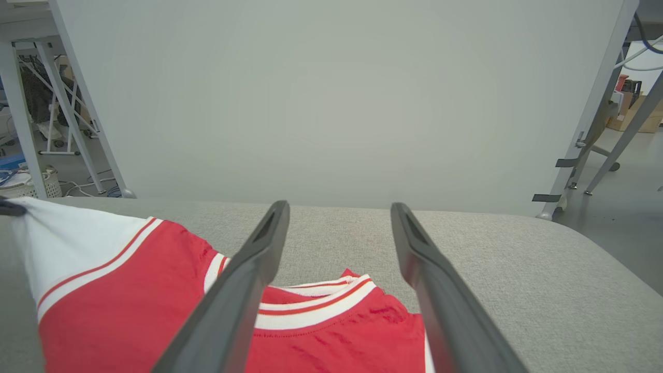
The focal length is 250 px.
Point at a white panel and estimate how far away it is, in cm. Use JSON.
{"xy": [332, 93], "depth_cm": 55.3}
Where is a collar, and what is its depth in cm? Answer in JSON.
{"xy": [316, 305], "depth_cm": 20.9}
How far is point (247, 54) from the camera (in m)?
0.536
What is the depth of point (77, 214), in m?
0.227
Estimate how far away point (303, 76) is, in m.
0.544
